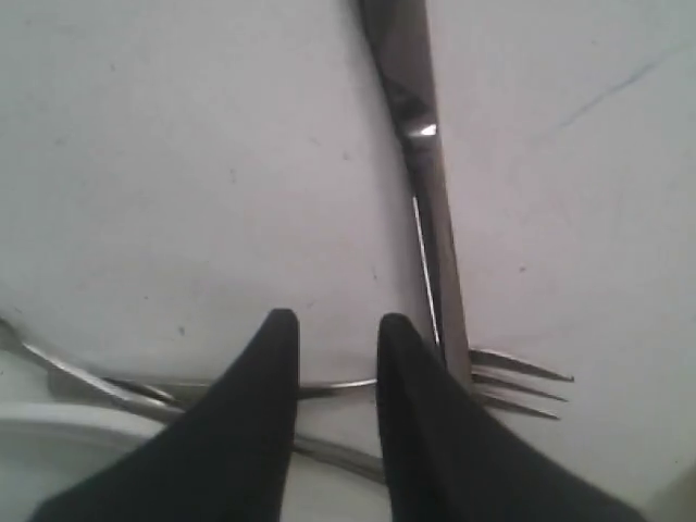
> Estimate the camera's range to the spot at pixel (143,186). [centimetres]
That's 14.0 centimetres.
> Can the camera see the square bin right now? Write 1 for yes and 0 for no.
0
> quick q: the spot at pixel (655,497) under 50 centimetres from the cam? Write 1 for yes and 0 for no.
1
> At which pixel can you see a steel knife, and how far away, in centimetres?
(420,143), 14.3 centimetres
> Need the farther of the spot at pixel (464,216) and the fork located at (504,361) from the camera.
The fork located at (504,361), by depth.
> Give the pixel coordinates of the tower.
I'd need a view that shows the tower, and this one doesn't.
